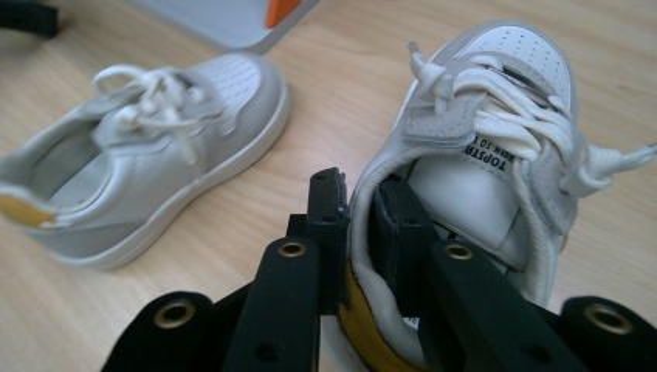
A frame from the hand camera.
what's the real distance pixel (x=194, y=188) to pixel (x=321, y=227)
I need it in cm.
13.3

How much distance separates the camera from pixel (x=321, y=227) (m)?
0.081

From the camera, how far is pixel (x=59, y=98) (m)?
0.252

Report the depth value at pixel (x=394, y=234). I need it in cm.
7.8

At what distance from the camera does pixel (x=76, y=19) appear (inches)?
11.4

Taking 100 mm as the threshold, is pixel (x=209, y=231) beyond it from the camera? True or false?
true

